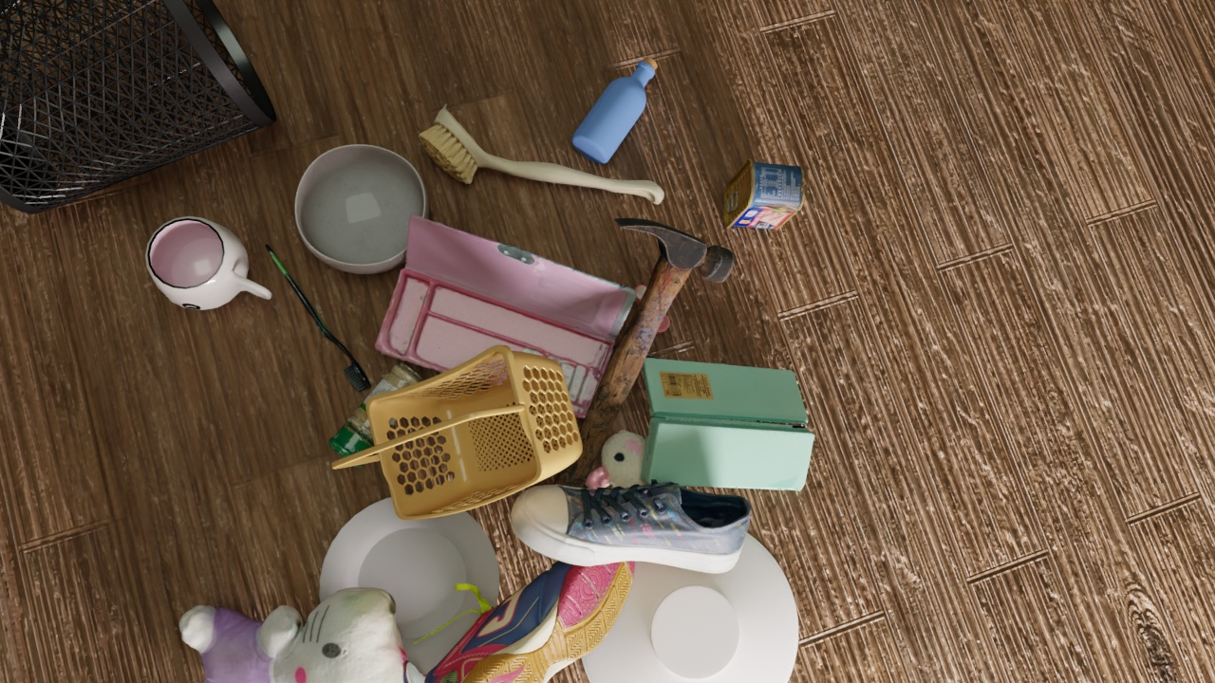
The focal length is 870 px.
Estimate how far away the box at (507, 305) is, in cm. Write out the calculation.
Edge pixels: (396, 284), (611, 353)
Actual size parallel to the image plane ≈ 22.8 cm
Size in the image = √((611 - 396)² + (353 - 284)²) = 226 px
Distance from the camera = focal length · actual size / size in the image = 870 · 22.8 / 226 = 87.8 cm
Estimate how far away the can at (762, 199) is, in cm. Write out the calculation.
Edge pixels: (723, 198), (803, 198)
Actual size parallel to the image plane ≈ 8.7 cm
Size in the image = 803 - 723 = 80 px
Distance from the camera = focal length · actual size / size in the image = 870 · 8.7 / 80 = 94.6 cm
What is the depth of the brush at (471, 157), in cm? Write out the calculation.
Edge pixels: (434, 121), (661, 203)
Actual size parallel to the image plane ≈ 26.3 cm
Size in the image = √((661 - 434)² + (203 - 121)²) = 241 px
Distance from the camera = focal length · actual size / size in the image = 870 · 26.3 / 241 = 94.9 cm
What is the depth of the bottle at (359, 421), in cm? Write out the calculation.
Edge pixels: (411, 368), (339, 456)
Actual size parallel to the image plane ≈ 11.5 cm
Size in the image = √((411 - 339)² + (456 - 368)²) = 114 px
Distance from the camera = focal length · actual size / size in the image = 870 · 11.5 / 114 = 87.8 cm
